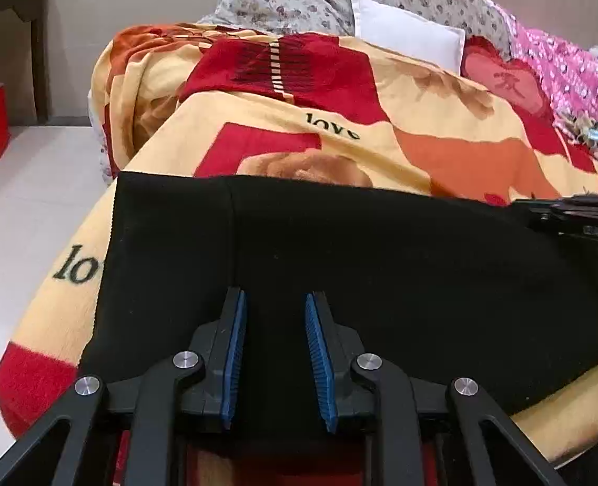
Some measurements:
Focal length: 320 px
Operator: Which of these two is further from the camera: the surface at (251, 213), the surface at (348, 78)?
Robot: the surface at (348, 78)
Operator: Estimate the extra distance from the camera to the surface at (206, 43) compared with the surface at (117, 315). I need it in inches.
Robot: 13.1 in
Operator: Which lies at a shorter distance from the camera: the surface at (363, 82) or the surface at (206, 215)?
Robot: the surface at (206, 215)
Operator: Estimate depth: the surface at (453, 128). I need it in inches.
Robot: 14.2 in
